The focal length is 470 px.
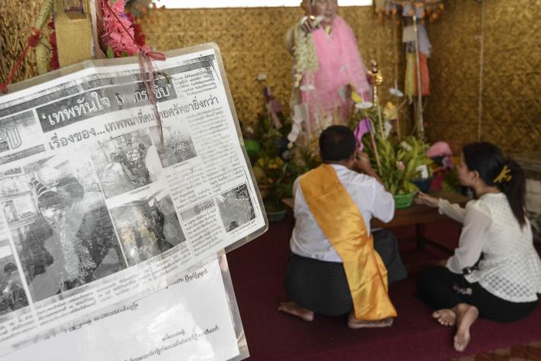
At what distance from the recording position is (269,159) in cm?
451

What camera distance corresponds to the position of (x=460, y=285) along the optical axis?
7.38ft

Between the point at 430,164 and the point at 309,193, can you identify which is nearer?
the point at 309,193

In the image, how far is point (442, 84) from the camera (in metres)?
5.81

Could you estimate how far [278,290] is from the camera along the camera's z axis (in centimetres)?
272

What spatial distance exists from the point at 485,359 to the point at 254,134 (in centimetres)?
383

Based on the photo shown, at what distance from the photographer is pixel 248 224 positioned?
30.7 inches

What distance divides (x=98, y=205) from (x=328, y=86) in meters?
3.39

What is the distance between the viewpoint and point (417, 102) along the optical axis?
245 inches

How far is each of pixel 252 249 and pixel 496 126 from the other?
3029 millimetres

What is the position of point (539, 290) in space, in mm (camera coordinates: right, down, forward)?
(1212, 496, 2220)

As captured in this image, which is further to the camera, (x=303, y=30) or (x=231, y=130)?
(x=303, y=30)

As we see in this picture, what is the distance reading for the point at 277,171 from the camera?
441 centimetres

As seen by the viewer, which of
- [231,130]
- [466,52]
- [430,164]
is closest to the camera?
[231,130]

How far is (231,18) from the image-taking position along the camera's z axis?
5.76 metres

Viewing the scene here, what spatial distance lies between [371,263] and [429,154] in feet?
7.58

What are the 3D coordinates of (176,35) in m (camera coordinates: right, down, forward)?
(-1.15, -1.76, 5.63)

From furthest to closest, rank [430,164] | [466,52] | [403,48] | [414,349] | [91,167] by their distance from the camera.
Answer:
[403,48]
[466,52]
[430,164]
[414,349]
[91,167]

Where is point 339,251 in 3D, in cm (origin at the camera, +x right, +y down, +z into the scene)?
(30, 31, 212)

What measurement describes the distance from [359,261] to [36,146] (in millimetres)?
1745

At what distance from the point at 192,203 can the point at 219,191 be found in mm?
53

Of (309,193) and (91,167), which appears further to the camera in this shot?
(309,193)

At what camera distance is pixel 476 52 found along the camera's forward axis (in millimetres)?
5124
